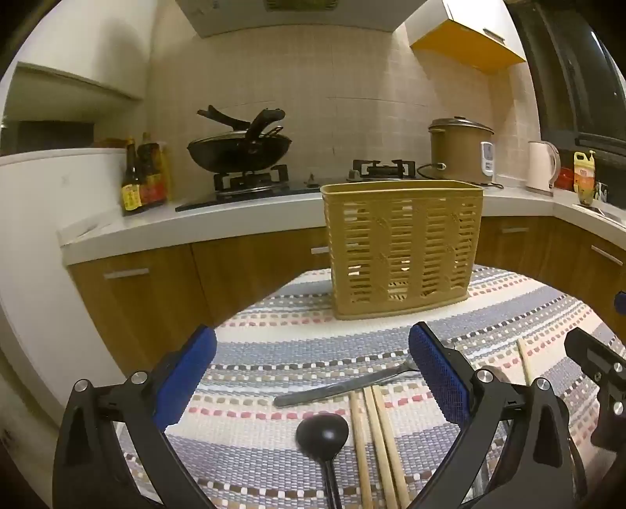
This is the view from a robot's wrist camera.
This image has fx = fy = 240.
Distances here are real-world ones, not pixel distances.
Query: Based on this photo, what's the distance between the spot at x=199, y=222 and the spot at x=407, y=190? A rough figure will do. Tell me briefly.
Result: ~0.34 m
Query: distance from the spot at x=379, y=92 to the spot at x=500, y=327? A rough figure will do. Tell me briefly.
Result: Roughly 1.02 m in a straight line.
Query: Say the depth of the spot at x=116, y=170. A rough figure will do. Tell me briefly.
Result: Estimated at 0.57 m.
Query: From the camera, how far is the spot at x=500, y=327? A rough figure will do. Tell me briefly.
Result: 0.21 m or so.
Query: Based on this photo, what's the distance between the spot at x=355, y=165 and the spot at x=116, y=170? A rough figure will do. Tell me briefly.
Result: Approximately 0.81 m.
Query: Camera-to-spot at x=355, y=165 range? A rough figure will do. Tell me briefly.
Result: Close to 0.70 m.
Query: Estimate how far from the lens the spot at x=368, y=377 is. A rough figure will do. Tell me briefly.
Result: Close to 0.19 m.
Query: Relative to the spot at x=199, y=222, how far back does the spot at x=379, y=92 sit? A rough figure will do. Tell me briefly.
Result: Looks like 0.45 m.
